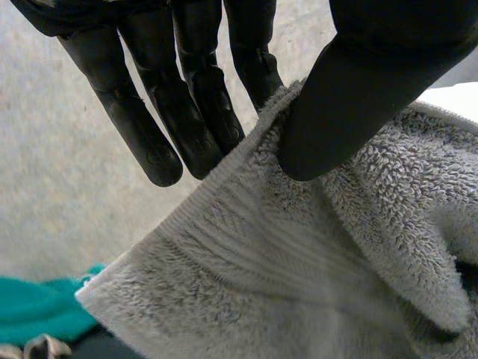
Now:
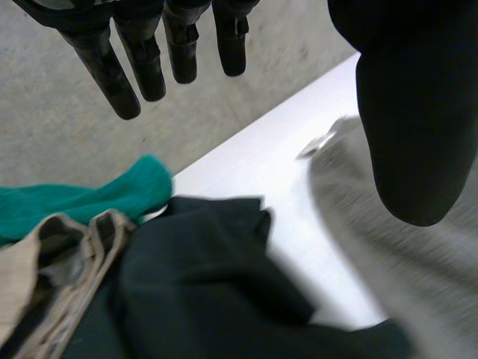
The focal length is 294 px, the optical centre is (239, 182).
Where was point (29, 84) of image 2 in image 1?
[3, 167]
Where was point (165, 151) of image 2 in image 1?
[132, 227]
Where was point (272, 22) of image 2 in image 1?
[241, 111]
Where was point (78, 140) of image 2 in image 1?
[46, 217]
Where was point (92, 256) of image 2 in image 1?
out of view
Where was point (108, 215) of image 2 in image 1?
[43, 341]
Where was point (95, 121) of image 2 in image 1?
[65, 199]
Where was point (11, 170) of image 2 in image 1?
out of view
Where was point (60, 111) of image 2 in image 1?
[31, 190]
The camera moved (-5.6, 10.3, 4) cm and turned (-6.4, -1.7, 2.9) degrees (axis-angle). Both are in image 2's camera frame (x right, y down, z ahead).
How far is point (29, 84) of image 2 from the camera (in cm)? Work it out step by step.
Match in image 1: (3, 167)
Lens distortion: small
Corrected for the turn = (3, 167) rotated by (6.4, 1.7, -2.9) degrees = (14, 146)
Shift in y = 146 - 84 = 62 px
Pixels from centre = 146 - 182 = -36 px
Depth = (focal length * move down - pixels from centre * move ahead) / shift = (294 * 10.3 - (-36) * 4) / 62 = (3028.2 - (-144)) / 62 = 3172.2 / 62 = 51.2 cm
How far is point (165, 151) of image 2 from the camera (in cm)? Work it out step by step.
Match in image 1: (132, 227)
Lens distortion: small
Corrected for the turn = (132, 227) rotated by (6.4, 1.7, -2.9) degrees = (144, 199)
Shift in y = 199 - 151 = 48 px
Pixels from centre = 199 - 182 = 17 px
Depth = (focal length * move down - pixels from centre * move ahead) / shift = (294 * 10.3 - 17 * 4) / 48 = (3028.2 - 68) / 48 = 2960.2 / 48 = 61.7 cm
